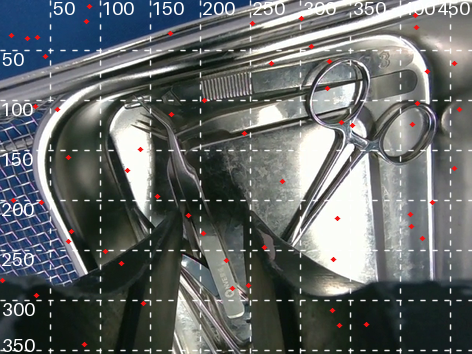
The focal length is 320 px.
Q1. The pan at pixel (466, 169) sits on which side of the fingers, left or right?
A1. right

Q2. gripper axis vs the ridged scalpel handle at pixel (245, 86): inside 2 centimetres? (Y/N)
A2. N.

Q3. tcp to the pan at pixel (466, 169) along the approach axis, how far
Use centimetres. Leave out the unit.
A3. 0.6

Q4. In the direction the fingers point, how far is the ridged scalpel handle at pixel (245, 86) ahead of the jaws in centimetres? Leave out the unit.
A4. 3.0

